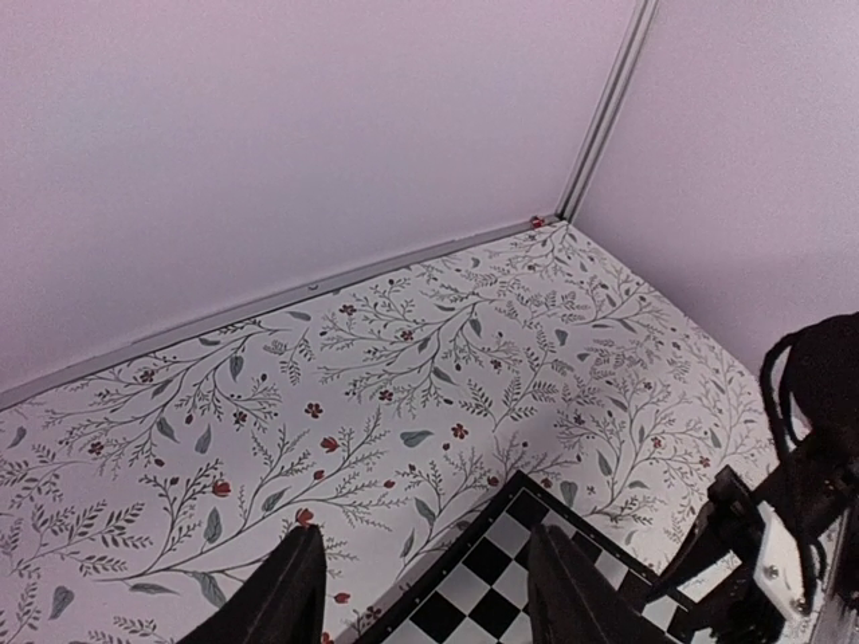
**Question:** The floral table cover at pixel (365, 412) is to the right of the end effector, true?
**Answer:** No

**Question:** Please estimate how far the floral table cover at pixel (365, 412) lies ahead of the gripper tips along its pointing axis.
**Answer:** 11 inches or so.

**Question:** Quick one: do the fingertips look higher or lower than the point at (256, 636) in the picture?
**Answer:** In the picture, the fingertips appear higher than the point at (256, 636).

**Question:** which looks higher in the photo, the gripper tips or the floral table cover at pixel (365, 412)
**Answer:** In the photo, the floral table cover at pixel (365, 412) appears higher than the gripper tips.

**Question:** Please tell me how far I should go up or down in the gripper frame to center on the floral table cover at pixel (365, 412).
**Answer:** It's 7 inches down.

